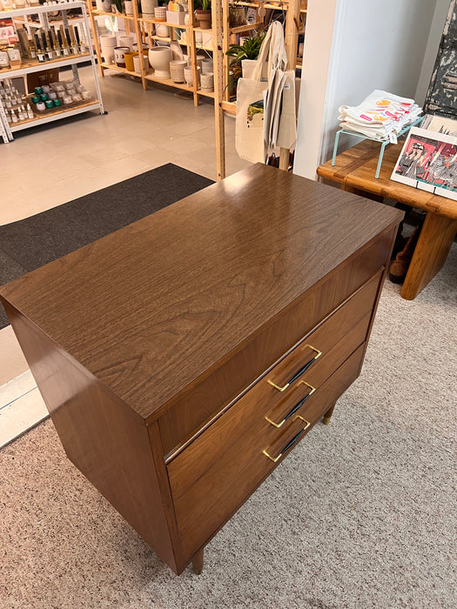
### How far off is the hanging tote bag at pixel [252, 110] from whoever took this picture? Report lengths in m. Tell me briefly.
Approximately 3.25 metres.

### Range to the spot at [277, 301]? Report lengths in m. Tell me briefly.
Somewhere near 1.86 metres.

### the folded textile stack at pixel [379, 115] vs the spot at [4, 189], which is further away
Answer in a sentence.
The spot at [4, 189] is the farther one.

